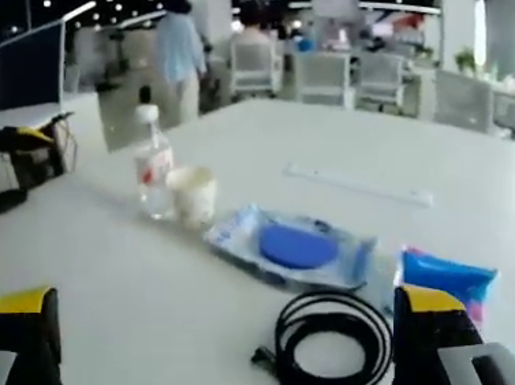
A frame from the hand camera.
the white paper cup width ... 5.5 cm.
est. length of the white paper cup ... 8.7 cm.
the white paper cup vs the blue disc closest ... The blue disc.
